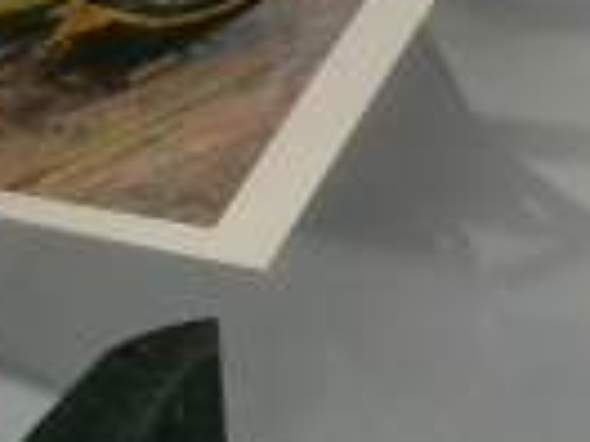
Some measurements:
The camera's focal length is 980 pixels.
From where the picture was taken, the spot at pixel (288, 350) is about 8.0 in away.
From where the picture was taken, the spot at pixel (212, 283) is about 8.9 in away.
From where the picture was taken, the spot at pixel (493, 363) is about 7.0 in away.
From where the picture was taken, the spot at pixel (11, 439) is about 8.8 in away.
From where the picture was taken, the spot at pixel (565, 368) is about 6.7 in away.
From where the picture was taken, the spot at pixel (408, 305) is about 7.7 in away.
